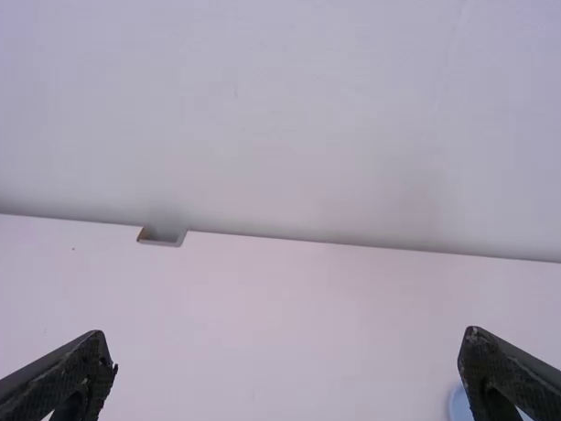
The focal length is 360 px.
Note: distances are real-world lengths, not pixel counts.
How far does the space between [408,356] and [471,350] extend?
320 millimetres

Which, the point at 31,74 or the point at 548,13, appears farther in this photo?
the point at 31,74

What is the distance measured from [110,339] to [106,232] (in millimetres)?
173

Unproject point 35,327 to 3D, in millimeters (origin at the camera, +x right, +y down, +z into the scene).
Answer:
(-275, 131, 398)

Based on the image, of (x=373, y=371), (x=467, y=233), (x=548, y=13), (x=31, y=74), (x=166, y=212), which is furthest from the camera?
(x=166, y=212)

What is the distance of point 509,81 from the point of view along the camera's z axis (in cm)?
33.8

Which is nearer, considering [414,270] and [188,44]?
[188,44]

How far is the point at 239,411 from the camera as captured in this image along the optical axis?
1.093 feet

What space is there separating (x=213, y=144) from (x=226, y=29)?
13.2 centimetres

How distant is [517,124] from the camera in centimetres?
36.5

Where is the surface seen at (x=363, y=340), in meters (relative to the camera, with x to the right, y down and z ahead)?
(0.090, 0.142, 0.386)

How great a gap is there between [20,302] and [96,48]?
0.997ft

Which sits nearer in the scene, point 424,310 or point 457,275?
point 424,310

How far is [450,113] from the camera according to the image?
366 millimetres

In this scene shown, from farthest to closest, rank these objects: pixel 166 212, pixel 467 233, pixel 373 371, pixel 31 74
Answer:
pixel 166 212, pixel 467 233, pixel 31 74, pixel 373 371

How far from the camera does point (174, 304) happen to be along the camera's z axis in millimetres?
420

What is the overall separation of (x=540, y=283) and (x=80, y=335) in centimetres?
54.9

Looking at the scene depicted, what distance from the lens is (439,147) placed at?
39.5cm

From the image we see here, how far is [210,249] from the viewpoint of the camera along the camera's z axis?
484 mm

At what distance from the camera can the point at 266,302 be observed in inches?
16.60

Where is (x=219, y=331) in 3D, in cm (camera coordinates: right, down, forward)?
(-6.8, 13.4, 39.5)

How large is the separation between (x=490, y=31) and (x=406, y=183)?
175mm

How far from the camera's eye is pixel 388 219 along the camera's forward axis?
0.47 m
